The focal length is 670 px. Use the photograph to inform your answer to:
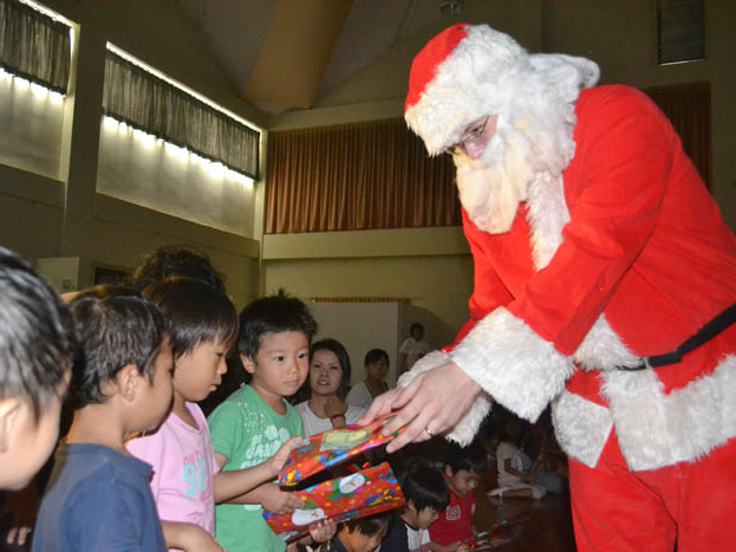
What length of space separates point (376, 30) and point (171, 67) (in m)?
3.32

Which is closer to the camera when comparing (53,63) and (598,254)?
(598,254)

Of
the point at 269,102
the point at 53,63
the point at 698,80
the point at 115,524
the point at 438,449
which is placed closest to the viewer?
the point at 115,524

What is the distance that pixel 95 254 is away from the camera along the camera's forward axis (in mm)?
8191

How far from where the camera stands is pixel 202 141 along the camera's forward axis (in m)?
10.0

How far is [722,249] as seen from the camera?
55.2 inches

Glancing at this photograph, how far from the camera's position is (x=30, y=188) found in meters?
7.29

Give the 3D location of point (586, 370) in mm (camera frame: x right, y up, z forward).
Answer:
(496, -215, 1531)

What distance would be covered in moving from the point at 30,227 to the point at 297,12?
445 centimetres

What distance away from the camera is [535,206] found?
4.96 feet

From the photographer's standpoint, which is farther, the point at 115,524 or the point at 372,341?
the point at 372,341

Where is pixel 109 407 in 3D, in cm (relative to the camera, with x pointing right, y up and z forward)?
(-51, -26, 129)

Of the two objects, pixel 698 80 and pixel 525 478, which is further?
pixel 698 80

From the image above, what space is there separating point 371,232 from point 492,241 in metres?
9.16

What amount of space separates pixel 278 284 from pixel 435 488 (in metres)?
8.48

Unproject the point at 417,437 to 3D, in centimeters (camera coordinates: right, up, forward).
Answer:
(10, -32, 132)

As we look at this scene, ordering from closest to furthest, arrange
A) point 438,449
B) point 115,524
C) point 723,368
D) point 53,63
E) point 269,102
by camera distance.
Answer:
point 115,524 < point 723,368 < point 438,449 < point 53,63 < point 269,102

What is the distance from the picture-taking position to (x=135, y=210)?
8715 millimetres

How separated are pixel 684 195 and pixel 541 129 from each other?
326 mm

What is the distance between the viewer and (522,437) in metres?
6.92

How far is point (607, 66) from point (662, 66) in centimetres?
71

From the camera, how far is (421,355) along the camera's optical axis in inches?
348

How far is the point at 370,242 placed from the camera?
10.8 m
